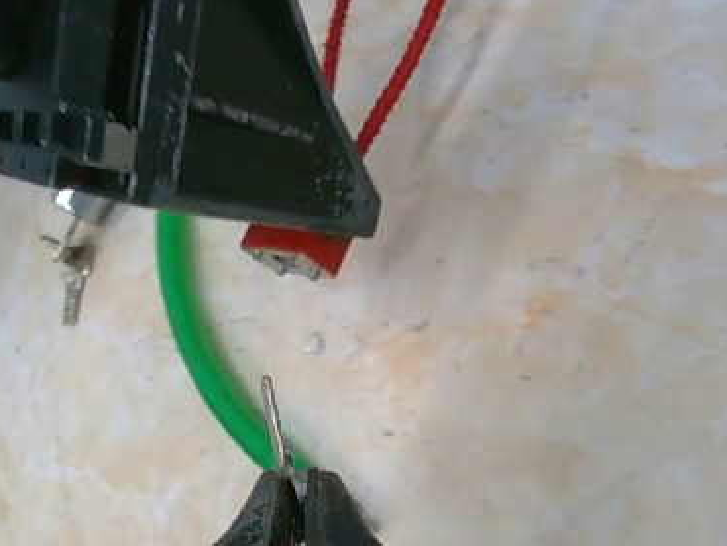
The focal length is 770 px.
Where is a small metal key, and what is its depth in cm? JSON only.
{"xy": [79, 256], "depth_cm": 37.8}
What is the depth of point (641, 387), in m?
0.212
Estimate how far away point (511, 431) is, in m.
0.230
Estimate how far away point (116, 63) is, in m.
0.158
